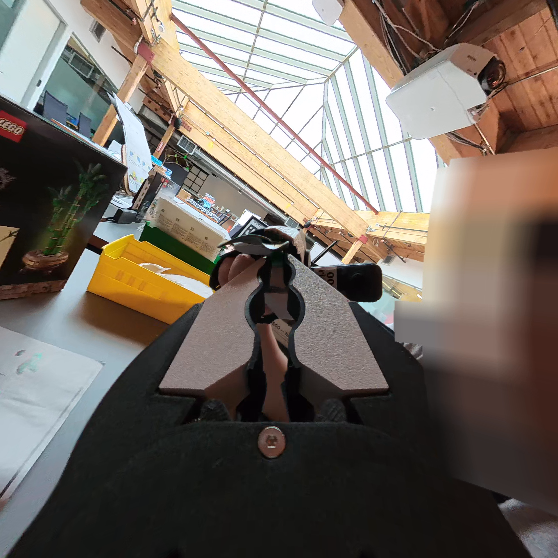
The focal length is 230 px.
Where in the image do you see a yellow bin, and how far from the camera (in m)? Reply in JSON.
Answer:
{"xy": [145, 277], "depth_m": 0.501}

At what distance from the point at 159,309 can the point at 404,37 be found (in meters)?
2.855

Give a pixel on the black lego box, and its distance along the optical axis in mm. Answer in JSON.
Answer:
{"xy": [45, 211], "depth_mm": 335}

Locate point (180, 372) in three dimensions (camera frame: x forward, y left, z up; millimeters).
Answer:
(69, 29, -27)

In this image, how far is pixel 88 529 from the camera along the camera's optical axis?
0.040 metres

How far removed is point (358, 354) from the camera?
0.073 metres

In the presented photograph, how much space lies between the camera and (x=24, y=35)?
406.5 cm

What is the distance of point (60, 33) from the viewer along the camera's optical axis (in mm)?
4572

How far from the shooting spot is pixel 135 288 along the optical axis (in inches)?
19.90

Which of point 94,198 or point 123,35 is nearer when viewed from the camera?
point 94,198

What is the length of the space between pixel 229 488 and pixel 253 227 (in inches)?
71.19

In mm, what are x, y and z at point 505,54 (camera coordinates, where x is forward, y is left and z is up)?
(1985, -1921, 1902)

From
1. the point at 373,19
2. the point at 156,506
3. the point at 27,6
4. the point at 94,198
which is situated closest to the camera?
the point at 156,506

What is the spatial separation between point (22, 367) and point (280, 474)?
15.72 inches

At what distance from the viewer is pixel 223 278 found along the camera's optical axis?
0.234 metres

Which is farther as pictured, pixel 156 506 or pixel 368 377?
pixel 368 377

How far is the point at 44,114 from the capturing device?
3045mm

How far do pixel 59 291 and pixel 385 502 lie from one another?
1.912 feet

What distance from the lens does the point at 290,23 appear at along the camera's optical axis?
14.877 feet
